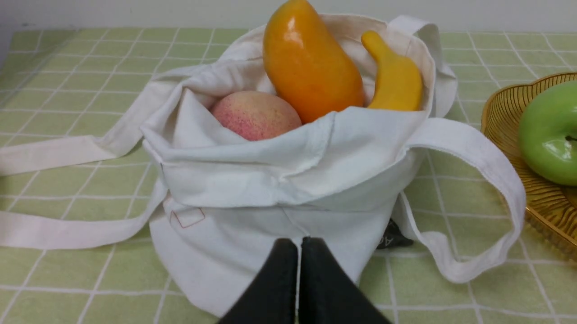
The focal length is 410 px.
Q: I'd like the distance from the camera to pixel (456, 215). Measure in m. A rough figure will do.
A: 0.31 m.
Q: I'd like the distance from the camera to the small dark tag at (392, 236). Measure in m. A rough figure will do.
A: 0.29 m.
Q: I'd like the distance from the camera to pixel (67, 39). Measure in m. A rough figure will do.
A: 0.54 m.
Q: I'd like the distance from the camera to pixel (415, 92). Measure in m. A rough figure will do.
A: 0.28 m.
